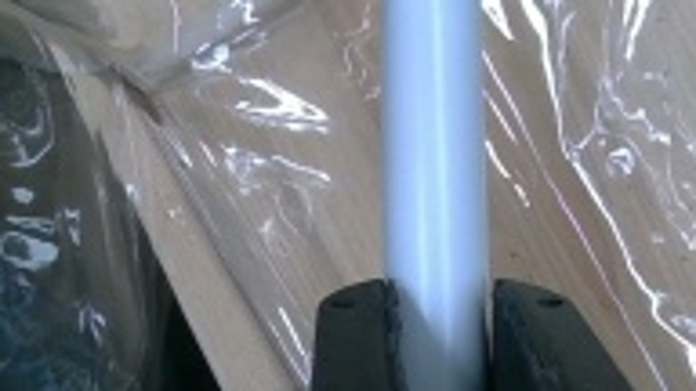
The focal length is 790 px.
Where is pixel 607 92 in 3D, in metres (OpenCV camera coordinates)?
(0.079, -0.031, 0.242)

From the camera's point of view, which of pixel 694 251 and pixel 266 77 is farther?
pixel 266 77

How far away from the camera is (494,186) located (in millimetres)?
242

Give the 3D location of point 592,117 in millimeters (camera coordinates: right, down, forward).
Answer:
(74, -23, 241)

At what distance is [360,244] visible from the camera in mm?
245

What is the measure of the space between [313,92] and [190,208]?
53 millimetres

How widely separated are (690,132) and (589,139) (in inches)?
1.19

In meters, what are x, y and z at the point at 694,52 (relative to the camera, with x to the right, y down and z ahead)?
(0.104, -0.043, 0.240)

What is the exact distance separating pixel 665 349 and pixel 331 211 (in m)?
0.110

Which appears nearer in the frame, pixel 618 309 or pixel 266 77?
pixel 618 309

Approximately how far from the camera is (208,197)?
9.88 inches

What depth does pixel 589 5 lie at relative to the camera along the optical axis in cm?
24.5

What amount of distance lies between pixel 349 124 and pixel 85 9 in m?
0.094

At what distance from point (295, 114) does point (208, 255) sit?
0.171ft

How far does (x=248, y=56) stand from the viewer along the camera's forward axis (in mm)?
256

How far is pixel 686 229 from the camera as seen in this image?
234mm

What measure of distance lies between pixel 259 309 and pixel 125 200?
0.187 ft

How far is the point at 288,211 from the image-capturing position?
0.248m

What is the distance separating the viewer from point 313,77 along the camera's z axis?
0.253 meters

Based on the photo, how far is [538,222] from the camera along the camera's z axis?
0.240 meters
